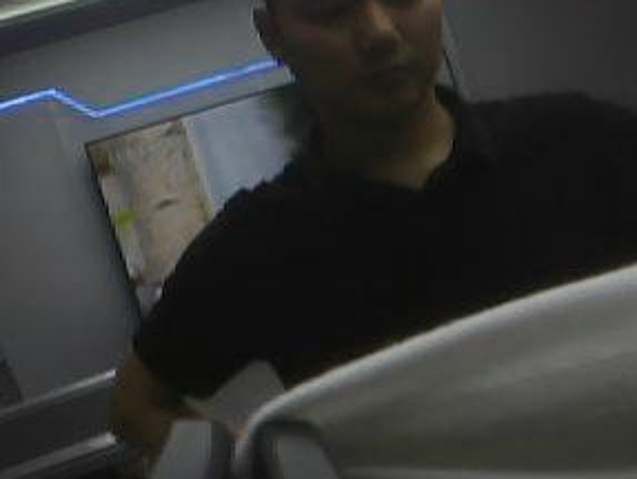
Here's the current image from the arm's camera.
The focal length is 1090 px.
### depth from camera for the spot at <469, 131>
[meters]
0.942 m.

### depth from camera for the spot at <618, 7>
[meters]
4.015 m.

### depth from camera for the spot at <511, 369>
[meters]
0.124 m.

### depth from camera for the spot at <604, 198>
[meters]
0.926 m.

### depth from camera for the spot at <29, 63>
[meters]
3.554 m.

### depth from camera for the spot at <336, 353>
[meters]
0.940 m.

### What's the z-distance of the spot at <78, 125> from the camera? [meters]
3.594 m.

